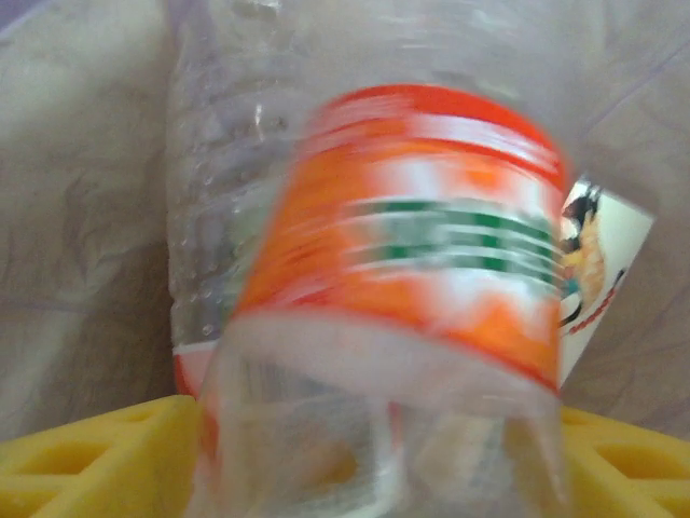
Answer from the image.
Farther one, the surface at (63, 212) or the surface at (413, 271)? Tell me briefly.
I'd go with the surface at (63, 212).

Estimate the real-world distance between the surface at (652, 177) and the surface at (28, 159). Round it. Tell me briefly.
approx 22 cm

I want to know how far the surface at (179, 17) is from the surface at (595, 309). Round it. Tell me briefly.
Straight line: 17 cm.

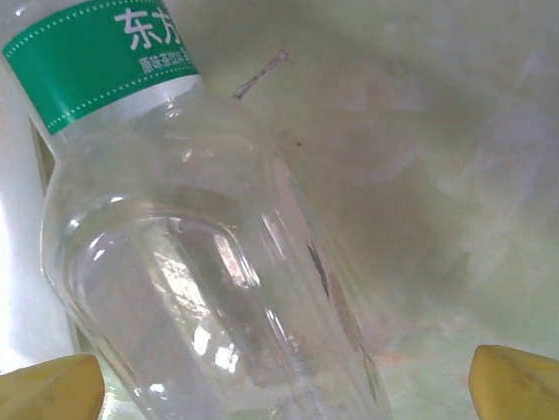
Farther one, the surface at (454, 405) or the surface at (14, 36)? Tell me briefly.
I'd go with the surface at (454, 405).

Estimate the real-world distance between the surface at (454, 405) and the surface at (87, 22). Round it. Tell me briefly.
approx 18 cm

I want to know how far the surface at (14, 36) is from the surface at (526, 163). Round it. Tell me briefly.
Straight line: 14 cm.

